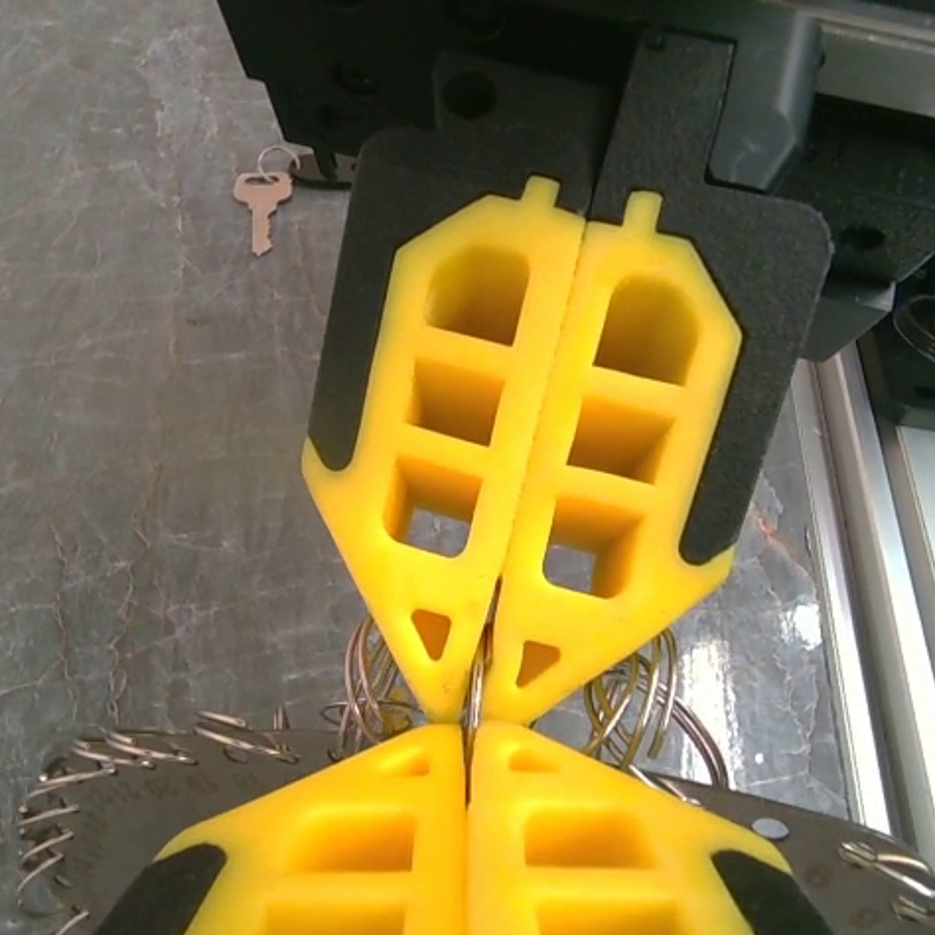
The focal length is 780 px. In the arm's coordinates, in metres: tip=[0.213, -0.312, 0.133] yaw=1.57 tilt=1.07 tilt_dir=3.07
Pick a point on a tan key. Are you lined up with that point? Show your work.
Tan key: pixel (257, 198)
Spot straight below the gripper: (414, 896)
Error right in the image ≈ -0.076 m
Error up in the image ≈ 0.267 m
Image right, in the arm's axes = (cos(yaw), sin(yaw)) = (cos(1.57), sin(1.57)) = (0.001, 1.000)
Image up, in the arm's axes = (-sin(yaw), cos(yaw)) = (-1.000, 0.001)
Move = error right · image right + error up · image up = -0.076 · (0.001, 1.000) + 0.267 · (-1.000, 0.001) = (-0.267, -0.076) m
Target = tip + move = (0.213, -0.312) + (-0.267, -0.076) = (-0.054, -0.388) m
Distance to move = √((-0.267)² + (-0.076)²) = 0.278 m
Lined up (within 0.02 m)? 0.278 ≥ 0.02, so no
